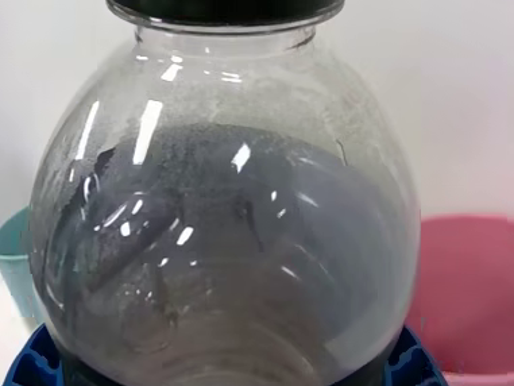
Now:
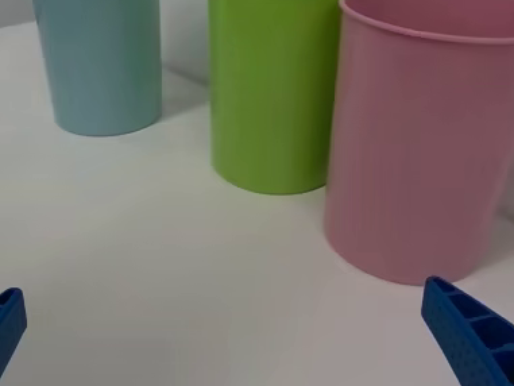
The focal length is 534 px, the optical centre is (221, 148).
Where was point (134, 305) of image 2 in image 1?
out of view
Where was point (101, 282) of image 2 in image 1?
out of view
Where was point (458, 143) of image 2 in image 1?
out of view
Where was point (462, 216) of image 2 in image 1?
out of view
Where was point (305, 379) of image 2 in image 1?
out of view
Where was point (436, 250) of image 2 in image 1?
out of view
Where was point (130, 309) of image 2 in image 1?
out of view
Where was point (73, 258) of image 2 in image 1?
out of view
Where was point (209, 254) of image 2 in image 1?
out of view
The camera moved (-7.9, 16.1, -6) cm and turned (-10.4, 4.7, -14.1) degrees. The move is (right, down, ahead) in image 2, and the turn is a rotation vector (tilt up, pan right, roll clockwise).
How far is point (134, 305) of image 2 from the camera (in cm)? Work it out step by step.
In image 1: out of view, so can't triangulate
Depth by eye ~ 43.5 cm
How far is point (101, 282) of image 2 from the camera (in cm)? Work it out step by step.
In image 1: out of view, so can't triangulate
Depth by eye ~ 45.6 cm
